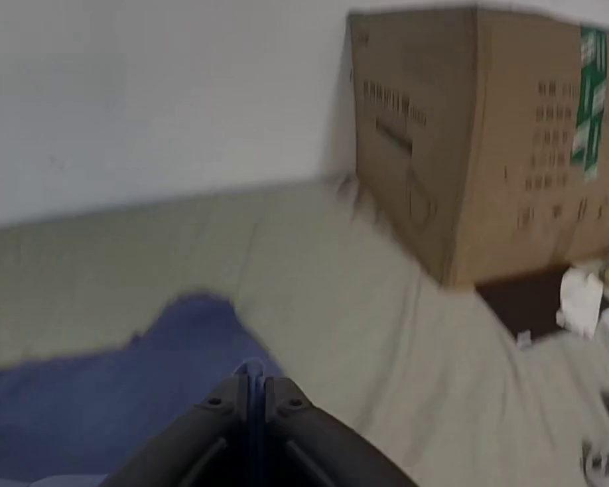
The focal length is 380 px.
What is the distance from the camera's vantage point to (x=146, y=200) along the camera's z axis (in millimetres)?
1014

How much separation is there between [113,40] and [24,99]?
1.086 ft

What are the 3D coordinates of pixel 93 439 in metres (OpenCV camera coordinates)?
(-0.265, 0.263, 0.399)

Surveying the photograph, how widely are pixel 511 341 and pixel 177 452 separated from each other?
0.60 metres

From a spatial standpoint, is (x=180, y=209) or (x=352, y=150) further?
(x=352, y=150)

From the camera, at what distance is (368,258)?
0.74 meters

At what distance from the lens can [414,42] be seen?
1.890 feet

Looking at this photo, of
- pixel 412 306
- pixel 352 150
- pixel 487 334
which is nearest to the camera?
pixel 487 334

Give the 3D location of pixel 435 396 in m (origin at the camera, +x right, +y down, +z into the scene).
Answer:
(0.181, 0.206, 0.473)

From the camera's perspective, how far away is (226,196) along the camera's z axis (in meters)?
1.00

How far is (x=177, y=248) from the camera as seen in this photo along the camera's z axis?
792mm

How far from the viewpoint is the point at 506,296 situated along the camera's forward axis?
2.055ft

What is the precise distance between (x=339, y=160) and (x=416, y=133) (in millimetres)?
504

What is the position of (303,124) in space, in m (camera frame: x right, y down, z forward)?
(0.002, -0.344, 1.061)

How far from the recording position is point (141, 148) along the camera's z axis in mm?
1000

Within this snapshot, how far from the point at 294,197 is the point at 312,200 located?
4.7 centimetres

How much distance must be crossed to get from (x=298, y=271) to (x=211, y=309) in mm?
183

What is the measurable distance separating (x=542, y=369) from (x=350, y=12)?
0.93 metres

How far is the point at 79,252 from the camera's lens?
791 millimetres

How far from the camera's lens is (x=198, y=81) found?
932mm

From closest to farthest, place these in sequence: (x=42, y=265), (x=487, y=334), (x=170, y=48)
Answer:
(x=487, y=334) → (x=42, y=265) → (x=170, y=48)

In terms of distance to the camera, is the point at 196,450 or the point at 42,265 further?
the point at 42,265

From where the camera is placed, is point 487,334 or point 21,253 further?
point 21,253
